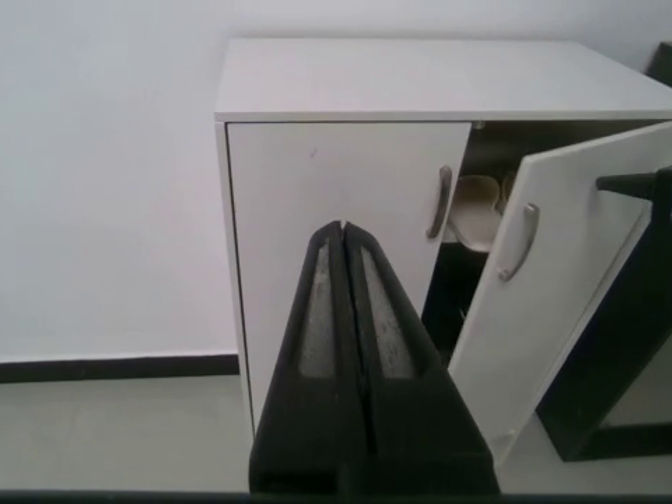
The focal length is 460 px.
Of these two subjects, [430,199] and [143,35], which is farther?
[143,35]

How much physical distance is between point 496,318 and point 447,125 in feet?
0.775

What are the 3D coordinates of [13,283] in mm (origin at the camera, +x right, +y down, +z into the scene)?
(-616, 60, 831)

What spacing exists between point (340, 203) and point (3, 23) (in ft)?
1.689

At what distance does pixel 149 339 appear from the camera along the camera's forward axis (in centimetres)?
97.2

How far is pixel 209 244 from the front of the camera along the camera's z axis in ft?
2.740

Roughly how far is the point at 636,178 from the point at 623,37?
40.6cm

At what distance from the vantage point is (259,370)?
0.646 m

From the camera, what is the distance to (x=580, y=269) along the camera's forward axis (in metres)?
0.576

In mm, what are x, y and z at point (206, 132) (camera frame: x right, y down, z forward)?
(-200, -184, 695)

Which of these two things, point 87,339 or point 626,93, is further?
point 87,339

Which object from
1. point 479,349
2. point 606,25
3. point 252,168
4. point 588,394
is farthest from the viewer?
point 588,394

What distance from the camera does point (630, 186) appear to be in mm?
440

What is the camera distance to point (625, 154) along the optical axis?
0.475 m

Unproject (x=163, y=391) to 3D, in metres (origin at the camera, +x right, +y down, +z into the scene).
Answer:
(-0.397, 0.319, 1.020)

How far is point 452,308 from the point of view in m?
0.810

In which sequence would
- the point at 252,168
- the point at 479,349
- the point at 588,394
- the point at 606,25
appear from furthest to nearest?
the point at 588,394
the point at 606,25
the point at 479,349
the point at 252,168

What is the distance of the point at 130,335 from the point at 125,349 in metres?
0.049

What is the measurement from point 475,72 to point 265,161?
0.276 metres

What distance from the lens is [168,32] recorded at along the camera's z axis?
612 millimetres

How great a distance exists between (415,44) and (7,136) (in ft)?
2.016

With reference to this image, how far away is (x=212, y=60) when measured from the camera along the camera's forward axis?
642mm

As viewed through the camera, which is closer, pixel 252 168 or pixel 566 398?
pixel 252 168
